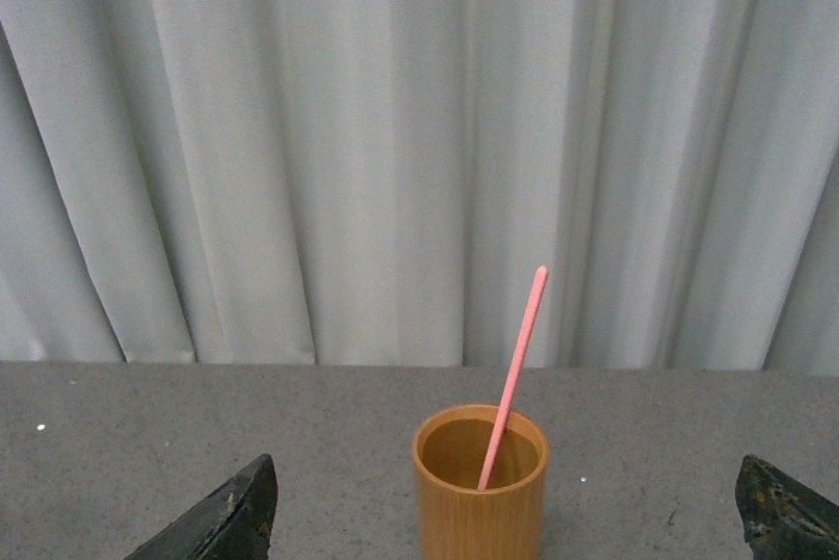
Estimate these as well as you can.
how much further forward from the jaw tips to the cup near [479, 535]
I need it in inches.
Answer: 5.9 in
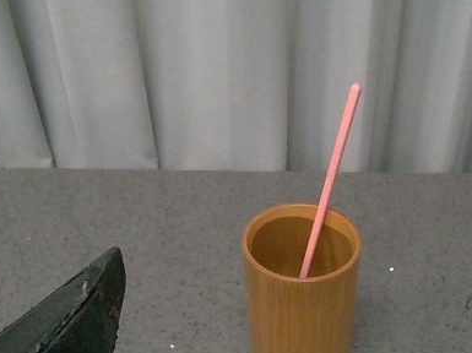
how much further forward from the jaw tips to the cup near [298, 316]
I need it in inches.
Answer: 5.9 in
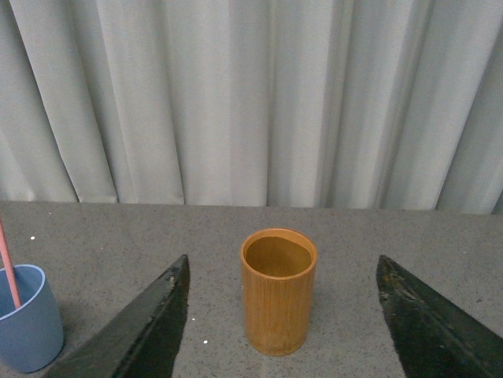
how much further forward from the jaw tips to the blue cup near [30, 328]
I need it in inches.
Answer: 5.2 in
